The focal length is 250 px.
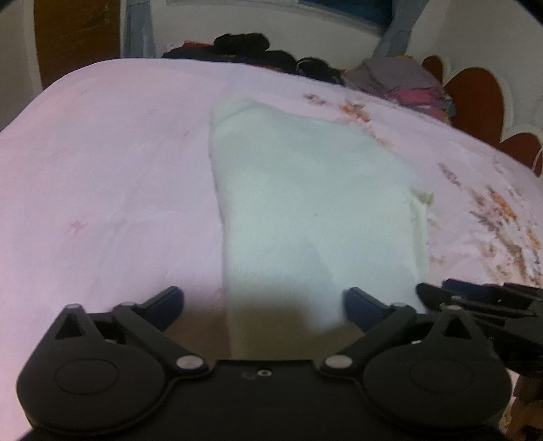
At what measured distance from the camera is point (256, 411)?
0.044m

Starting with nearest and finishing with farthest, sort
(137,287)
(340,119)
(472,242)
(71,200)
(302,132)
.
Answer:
(137,287)
(71,200)
(302,132)
(472,242)
(340,119)

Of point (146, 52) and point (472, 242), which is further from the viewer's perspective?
point (146, 52)

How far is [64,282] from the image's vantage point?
0.126 m

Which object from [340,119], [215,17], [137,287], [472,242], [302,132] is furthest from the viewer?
[215,17]

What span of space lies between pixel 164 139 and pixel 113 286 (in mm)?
162

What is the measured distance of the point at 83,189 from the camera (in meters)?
0.173

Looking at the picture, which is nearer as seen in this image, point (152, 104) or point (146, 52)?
point (152, 104)

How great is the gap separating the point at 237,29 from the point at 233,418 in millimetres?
1935

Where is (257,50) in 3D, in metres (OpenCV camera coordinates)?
(-0.041, -0.952, 1.091)

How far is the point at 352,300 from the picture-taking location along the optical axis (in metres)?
0.128

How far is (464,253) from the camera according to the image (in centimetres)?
22.5

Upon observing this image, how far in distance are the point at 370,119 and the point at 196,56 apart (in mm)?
823

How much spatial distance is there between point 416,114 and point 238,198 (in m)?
0.587

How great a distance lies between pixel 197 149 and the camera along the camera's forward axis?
0.234 meters

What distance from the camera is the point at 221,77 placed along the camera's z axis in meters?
0.354

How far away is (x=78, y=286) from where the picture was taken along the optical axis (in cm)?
12.8

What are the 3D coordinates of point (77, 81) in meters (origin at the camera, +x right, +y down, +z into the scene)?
(-0.335, -0.266, 0.296)

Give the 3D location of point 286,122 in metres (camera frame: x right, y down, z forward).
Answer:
(0.020, -0.100, 0.221)

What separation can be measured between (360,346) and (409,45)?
2297 millimetres

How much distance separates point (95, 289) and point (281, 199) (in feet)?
0.447

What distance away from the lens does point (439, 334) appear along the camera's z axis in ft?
0.210

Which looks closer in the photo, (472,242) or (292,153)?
(292,153)
